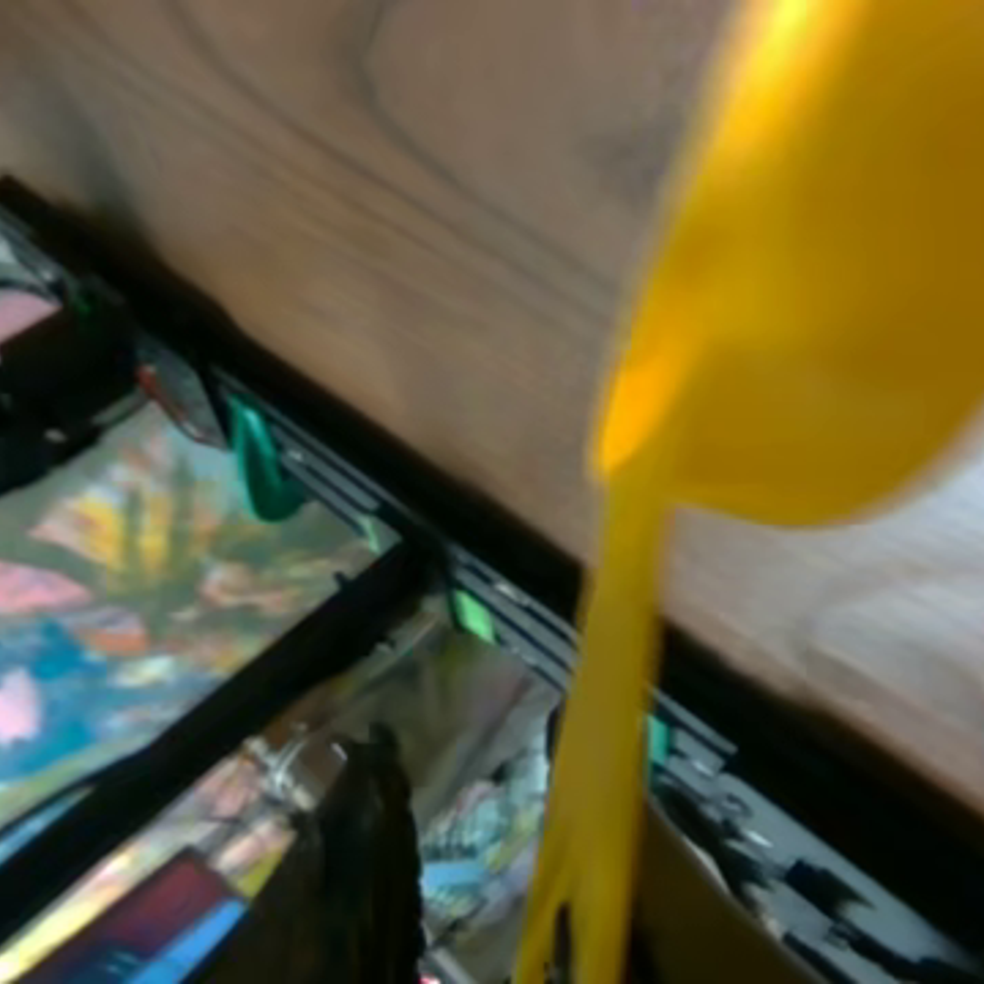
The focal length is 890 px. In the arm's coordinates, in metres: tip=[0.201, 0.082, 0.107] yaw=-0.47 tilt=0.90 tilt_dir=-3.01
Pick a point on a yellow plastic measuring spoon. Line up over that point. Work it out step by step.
Yellow plastic measuring spoon: pixel (897, 146)
Spot straight below the gripper: (973, 313)
Offset right in the image: about -0.022 m
Offset up in the image: about 0.021 m
Image right, in the arm's axes = (cos(yaw), sin(yaw)) = (cos(-0.47), sin(-0.47)) = (0.892, -0.453)
Image up, in the arm's axes = (-sin(yaw), cos(yaw)) = (0.453, 0.892)
Move = offset right * image right + offset up * image up = -0.022 * (0.892, -0.453) + 0.021 * (0.453, 0.892) = (-0.010, 0.029) m
New position = tip + move = (0.201, 0.082) + (-0.010, 0.029) = (0.191, 0.111) m
Distance to move = sqrt((-0.010)^2 + 0.029^2) = 0.031 m
Lined up before moving (within 0.02 m)? 0.031 >= 0.02, so no
